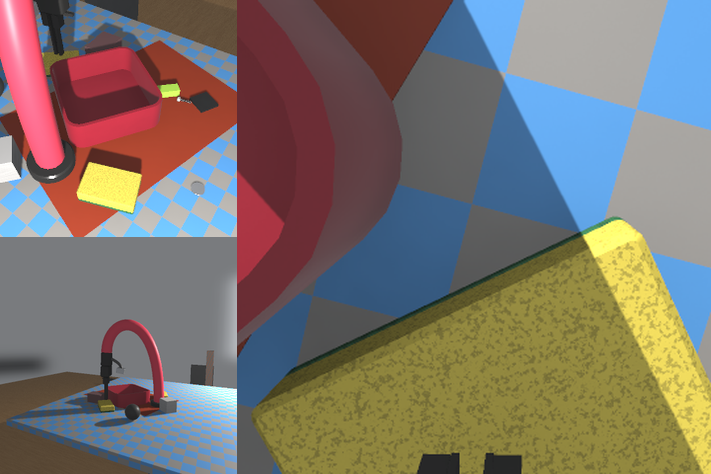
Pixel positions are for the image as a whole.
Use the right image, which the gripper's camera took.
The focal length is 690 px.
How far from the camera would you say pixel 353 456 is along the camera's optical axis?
163mm

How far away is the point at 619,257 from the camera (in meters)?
0.152

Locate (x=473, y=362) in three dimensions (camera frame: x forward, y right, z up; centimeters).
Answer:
(15.8, 0.0, -2.9)

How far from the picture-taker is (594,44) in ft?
0.569

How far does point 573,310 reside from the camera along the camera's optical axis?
0.508ft

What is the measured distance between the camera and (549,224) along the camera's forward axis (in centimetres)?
18.1

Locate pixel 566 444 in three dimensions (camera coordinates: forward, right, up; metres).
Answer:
(0.160, 0.022, -0.049)

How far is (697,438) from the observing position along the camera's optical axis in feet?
0.517

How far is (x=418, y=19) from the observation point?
0.174 m

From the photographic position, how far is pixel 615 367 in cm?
15.6

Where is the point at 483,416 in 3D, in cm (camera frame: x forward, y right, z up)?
(16.0, 0.2, -4.2)

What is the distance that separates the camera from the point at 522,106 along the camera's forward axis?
17.7 cm

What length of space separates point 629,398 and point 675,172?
6.1cm
